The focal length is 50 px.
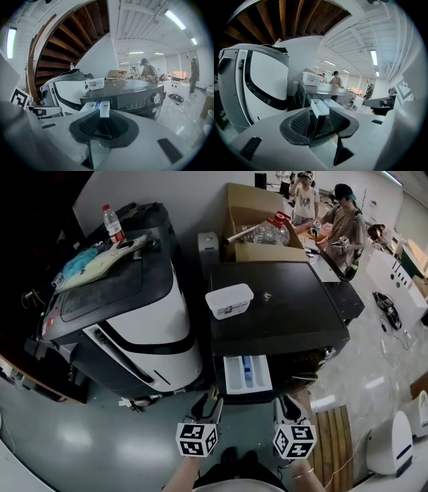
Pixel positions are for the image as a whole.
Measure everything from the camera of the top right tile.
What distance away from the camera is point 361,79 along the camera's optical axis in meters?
4.616

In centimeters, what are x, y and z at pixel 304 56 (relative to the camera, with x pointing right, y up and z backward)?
(-50.2, 87.1, -140.5)

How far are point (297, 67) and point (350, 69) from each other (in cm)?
494.0

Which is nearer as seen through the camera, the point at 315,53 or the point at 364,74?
the point at 315,53

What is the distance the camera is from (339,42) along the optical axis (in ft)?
5.476

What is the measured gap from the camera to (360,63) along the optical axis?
286.5 centimetres

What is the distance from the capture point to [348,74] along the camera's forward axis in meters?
5.426

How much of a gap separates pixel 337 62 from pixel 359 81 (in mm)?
3348

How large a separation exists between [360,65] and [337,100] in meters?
4.250

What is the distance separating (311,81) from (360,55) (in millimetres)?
3076

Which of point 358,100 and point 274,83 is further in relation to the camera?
point 358,100

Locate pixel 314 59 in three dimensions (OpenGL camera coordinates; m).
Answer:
(-0.202, 0.856, -1.633)

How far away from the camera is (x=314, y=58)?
1.615 m

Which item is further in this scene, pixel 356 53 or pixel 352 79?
pixel 352 79

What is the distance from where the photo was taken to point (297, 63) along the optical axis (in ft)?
4.449

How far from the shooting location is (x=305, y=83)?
1.223 feet

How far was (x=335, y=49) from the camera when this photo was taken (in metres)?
2.348
